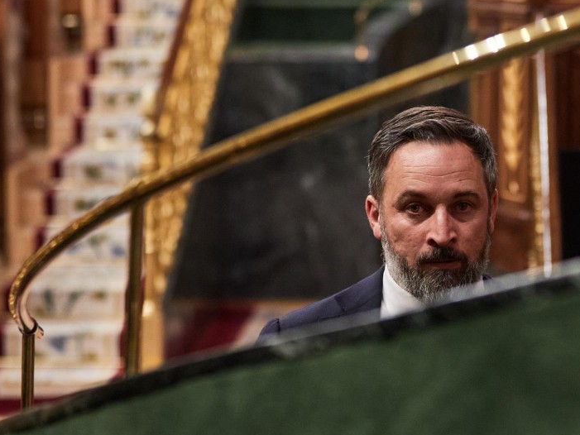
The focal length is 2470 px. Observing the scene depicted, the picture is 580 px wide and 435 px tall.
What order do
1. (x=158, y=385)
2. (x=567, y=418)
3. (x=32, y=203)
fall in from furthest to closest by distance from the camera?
(x=32, y=203), (x=158, y=385), (x=567, y=418)

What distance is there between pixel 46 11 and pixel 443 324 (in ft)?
35.5

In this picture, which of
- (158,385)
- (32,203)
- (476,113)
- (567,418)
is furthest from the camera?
(32,203)

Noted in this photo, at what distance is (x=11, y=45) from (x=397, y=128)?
8.64m

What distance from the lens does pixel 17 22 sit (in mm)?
12597

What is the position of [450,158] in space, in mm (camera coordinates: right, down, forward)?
(232, -86, 3569)

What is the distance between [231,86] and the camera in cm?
1366

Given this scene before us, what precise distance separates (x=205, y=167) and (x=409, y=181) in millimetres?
448

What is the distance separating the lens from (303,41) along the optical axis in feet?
51.3

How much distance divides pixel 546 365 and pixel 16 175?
9.42 meters

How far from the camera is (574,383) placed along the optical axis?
260 cm

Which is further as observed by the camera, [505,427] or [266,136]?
[266,136]

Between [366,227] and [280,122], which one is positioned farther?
[366,227]

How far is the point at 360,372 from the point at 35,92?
10.7m

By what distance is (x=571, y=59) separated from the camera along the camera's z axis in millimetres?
9080

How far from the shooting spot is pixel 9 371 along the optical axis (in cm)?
984

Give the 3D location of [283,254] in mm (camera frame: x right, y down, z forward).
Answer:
(-37, 206, 13820)

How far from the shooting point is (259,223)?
13.8 metres

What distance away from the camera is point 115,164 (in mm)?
12174

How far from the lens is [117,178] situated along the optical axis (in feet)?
39.9

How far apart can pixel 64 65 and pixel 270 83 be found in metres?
1.14

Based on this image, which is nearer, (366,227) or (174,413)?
(174,413)

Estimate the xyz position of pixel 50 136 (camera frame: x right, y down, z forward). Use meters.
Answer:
(-1.28, -0.44, 13.21)
